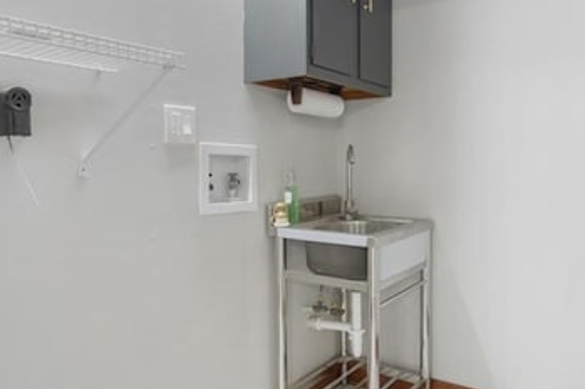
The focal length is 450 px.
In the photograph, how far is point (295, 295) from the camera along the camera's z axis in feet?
6.83

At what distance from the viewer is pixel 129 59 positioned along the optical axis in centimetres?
127

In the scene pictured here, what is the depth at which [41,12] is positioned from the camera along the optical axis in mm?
1191

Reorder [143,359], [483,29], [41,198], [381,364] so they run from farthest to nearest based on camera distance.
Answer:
[381,364], [483,29], [143,359], [41,198]

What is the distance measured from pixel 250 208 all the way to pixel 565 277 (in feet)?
4.32

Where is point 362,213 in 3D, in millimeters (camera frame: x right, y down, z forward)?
(372, 93, 2293)

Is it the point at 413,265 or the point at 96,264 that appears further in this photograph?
the point at 413,265

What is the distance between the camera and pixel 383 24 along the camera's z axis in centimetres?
204

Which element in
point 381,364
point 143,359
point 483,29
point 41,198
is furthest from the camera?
point 381,364

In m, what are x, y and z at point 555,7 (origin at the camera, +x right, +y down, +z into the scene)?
(1.08, -0.77, 1.71)

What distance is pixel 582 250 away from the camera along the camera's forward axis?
5.69ft

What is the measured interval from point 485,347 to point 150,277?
57.8 inches

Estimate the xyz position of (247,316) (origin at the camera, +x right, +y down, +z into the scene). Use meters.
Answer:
(-0.18, 0.48, 1.85)

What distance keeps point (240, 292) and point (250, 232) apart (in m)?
0.24

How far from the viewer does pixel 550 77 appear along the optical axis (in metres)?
1.74

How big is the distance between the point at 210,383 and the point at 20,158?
103cm

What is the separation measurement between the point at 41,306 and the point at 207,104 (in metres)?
0.81

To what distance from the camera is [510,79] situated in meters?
1.83

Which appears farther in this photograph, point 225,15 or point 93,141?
point 225,15

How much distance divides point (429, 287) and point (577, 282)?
0.61m

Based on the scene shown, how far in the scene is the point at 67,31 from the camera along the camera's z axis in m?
1.20

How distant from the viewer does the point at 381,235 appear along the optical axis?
5.53 ft

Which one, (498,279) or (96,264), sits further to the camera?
(498,279)
